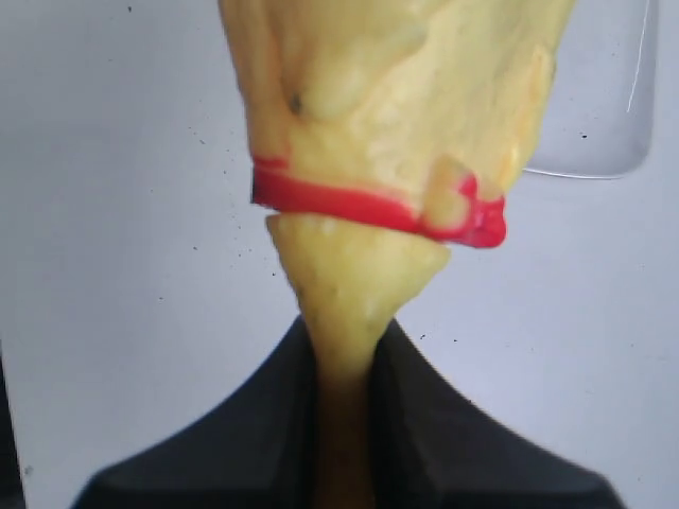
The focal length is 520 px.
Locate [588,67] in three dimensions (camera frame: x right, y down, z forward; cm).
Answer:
(18.4, -12.2, 38.8)

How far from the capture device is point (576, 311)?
0.36 meters

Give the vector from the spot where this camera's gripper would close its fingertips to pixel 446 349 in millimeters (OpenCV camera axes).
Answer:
(68, 41, 218)

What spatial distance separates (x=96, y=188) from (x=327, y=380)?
0.27 meters

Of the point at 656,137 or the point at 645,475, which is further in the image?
the point at 656,137

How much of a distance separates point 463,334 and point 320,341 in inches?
10.21

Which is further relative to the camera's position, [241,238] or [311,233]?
[241,238]

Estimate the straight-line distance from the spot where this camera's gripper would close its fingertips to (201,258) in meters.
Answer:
0.22

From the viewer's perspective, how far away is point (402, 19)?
0.292ft

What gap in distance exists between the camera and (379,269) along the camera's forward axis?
0.318 feet

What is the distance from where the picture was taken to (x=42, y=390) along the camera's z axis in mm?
300

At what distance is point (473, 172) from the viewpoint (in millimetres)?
102

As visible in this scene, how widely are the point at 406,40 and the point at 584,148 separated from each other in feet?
1.09

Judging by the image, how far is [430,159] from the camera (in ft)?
0.32

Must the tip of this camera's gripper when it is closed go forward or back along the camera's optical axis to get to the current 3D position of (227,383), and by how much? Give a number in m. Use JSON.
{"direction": "forward", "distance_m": 0.195}

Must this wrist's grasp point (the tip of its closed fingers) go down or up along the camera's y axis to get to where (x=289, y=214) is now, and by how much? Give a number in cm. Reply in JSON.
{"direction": "up", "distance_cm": 3.7}

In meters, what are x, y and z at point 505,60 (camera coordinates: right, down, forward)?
(0.032, -0.033, 0.100)

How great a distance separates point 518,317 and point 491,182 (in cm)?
26.7

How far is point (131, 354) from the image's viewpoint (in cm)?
31.0

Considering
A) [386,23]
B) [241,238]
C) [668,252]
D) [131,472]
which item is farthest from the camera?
[668,252]

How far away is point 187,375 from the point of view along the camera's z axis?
0.31 meters

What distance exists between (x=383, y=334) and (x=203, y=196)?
25.2cm

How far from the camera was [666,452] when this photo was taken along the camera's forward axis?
34.7 cm

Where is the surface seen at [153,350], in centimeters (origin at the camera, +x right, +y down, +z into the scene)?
(-11.0, 7.0, 31.2)

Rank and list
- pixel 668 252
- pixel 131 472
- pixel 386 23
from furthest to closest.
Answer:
pixel 668 252 > pixel 386 23 > pixel 131 472

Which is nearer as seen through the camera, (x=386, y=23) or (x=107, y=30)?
(x=386, y=23)
